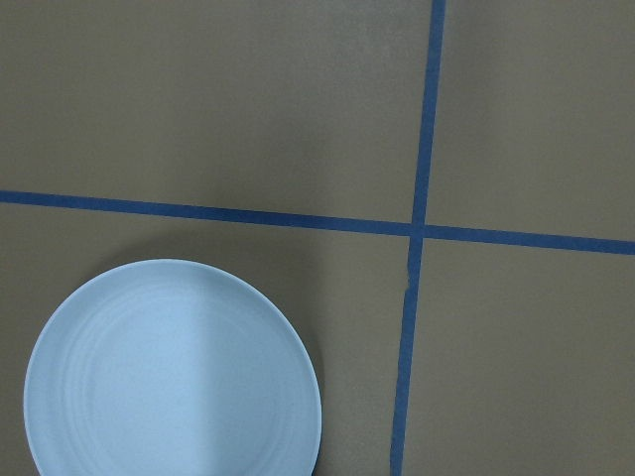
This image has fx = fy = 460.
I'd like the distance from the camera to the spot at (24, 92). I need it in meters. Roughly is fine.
0.37m
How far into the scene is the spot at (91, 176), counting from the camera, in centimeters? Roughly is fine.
37cm
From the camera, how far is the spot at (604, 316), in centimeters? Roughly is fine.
34cm
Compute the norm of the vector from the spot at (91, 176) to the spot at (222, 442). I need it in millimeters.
236mm
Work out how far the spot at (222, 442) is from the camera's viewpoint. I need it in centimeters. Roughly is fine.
36cm
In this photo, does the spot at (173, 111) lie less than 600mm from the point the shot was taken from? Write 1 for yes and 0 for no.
1
